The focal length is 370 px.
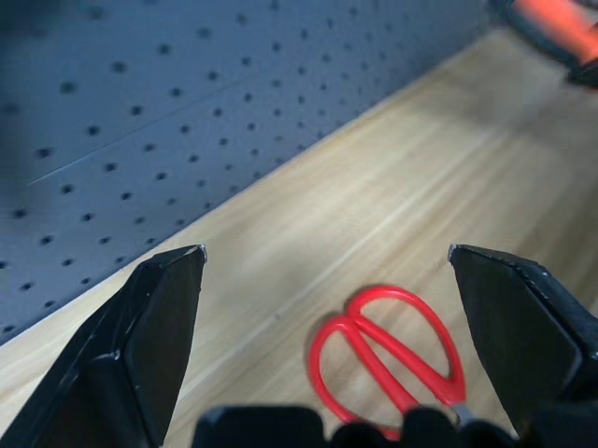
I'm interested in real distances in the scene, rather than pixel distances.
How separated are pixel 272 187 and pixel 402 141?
12.8cm

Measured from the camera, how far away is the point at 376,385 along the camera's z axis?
0.218 meters

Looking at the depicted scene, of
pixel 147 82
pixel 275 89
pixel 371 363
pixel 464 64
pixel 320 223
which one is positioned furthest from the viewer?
pixel 464 64

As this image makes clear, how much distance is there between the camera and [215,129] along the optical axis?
0.233m

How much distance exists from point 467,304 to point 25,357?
0.846ft

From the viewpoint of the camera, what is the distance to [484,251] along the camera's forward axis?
9.3 centimetres

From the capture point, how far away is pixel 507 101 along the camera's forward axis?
37.1cm

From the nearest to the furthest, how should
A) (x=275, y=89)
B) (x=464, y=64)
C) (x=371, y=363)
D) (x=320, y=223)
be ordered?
(x=371, y=363) < (x=275, y=89) < (x=320, y=223) < (x=464, y=64)

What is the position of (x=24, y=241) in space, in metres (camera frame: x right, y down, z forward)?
(-0.148, 0.008, 0.197)

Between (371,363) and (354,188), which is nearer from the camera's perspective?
(371,363)

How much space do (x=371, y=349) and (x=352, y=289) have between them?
4.3cm

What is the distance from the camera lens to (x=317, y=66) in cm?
26.3

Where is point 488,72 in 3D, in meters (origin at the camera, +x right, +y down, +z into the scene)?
(0.205, -0.169, 0.398)

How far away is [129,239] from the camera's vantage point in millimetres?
244

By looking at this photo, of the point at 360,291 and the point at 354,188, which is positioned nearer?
the point at 360,291

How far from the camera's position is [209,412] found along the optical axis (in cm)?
5.0

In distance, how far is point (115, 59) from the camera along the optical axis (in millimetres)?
168

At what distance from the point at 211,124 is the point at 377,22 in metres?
0.155

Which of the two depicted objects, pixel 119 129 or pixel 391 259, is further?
pixel 391 259

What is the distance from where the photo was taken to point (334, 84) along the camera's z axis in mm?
289

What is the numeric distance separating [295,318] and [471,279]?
0.515ft

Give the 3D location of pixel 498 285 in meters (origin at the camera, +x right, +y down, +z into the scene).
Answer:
(0.045, 0.013, 0.083)
